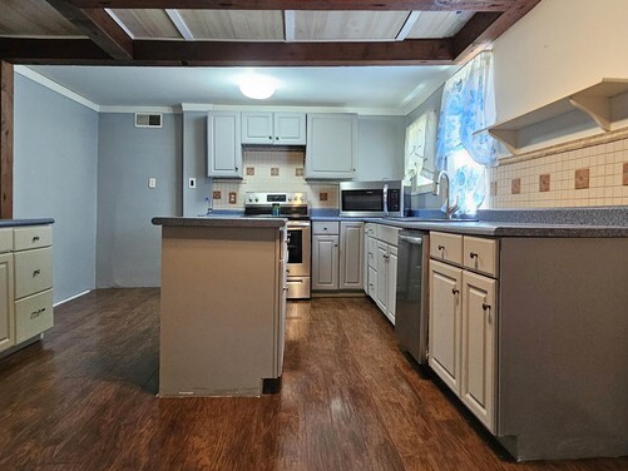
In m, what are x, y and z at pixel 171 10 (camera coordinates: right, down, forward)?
(-0.90, -1.43, 2.42)

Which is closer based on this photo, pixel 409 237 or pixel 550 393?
pixel 550 393

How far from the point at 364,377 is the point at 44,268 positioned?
2.40 m

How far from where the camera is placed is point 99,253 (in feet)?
15.9

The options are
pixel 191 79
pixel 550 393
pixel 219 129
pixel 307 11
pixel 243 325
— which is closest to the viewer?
pixel 550 393

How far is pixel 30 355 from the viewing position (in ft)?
8.68

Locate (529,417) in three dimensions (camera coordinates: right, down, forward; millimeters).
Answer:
(818, 687, 1544)

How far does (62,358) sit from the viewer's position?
258cm

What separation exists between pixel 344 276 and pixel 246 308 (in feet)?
7.99

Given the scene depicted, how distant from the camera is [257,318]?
2044 mm

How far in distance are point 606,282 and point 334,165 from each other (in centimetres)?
337

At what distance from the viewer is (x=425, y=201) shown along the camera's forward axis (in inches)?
159

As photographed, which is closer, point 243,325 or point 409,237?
point 243,325

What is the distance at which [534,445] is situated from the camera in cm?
156

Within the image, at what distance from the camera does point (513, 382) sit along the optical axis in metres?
1.53

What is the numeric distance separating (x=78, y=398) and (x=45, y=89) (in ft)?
10.5

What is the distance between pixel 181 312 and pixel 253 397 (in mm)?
568

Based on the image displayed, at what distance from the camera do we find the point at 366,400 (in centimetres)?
203

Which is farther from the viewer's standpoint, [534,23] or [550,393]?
[534,23]

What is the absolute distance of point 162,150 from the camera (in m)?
4.82

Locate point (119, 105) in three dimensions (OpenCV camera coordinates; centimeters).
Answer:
(-235, -158, 470)

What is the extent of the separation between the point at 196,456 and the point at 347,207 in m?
3.35

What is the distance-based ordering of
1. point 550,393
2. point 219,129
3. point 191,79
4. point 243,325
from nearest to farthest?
point 550,393 < point 243,325 < point 191,79 < point 219,129
